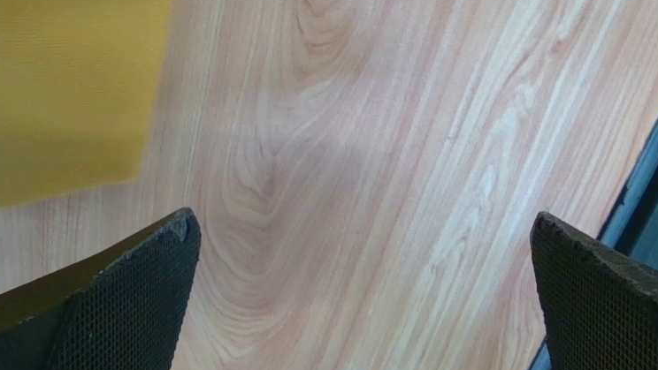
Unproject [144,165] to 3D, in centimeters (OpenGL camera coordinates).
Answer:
(-5.6, 0.6, -18.0)

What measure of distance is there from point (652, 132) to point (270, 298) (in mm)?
185

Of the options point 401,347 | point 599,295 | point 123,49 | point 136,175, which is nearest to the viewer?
point 599,295

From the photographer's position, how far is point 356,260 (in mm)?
230

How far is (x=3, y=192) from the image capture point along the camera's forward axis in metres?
0.170

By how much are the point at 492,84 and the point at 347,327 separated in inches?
4.63

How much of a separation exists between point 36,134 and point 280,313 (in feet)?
0.367

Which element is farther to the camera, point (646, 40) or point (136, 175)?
point (646, 40)

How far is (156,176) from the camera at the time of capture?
18.4cm

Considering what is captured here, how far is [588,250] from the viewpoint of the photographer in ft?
0.372

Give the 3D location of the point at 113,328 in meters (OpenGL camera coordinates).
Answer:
(-0.037, -0.025, -0.104)

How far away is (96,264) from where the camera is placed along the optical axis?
0.109m

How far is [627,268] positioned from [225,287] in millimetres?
147

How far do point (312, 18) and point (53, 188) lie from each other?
0.302 ft

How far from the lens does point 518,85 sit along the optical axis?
212 mm

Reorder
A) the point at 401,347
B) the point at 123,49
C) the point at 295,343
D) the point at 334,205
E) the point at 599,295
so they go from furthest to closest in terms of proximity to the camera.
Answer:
the point at 401,347, the point at 295,343, the point at 334,205, the point at 123,49, the point at 599,295

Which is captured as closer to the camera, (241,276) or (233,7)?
(233,7)

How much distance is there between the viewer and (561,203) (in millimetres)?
254

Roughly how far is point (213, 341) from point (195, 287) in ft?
0.092

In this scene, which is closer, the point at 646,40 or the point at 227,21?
the point at 227,21

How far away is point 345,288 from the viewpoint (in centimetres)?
23.5

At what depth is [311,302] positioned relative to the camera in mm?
233

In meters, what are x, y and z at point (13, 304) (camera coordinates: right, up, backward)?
(-0.048, -0.018, -0.092)
